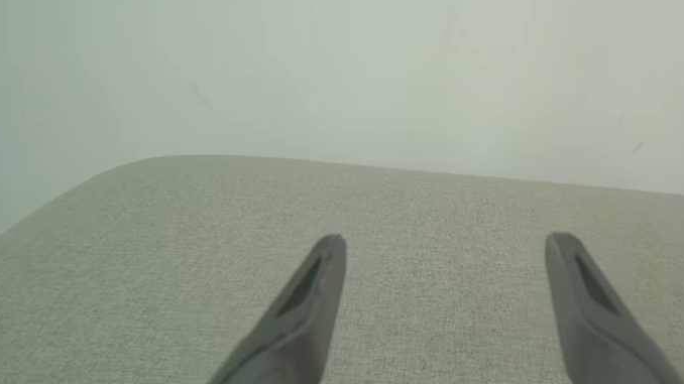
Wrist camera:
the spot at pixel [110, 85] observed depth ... 71.2 centimetres.
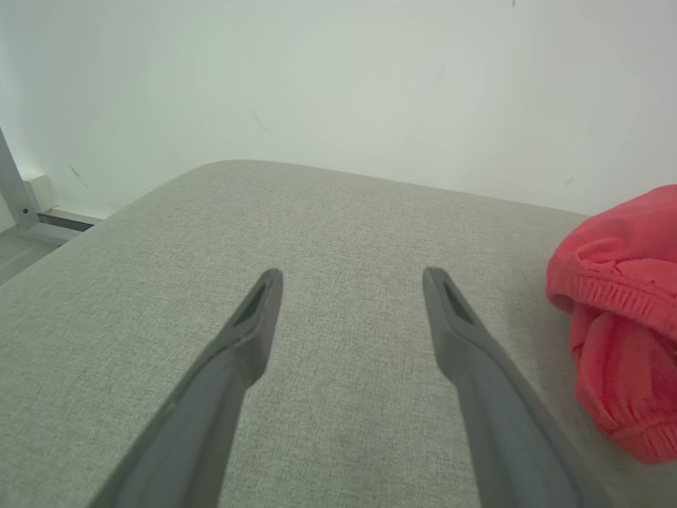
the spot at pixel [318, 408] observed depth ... 19.5 centimetres.
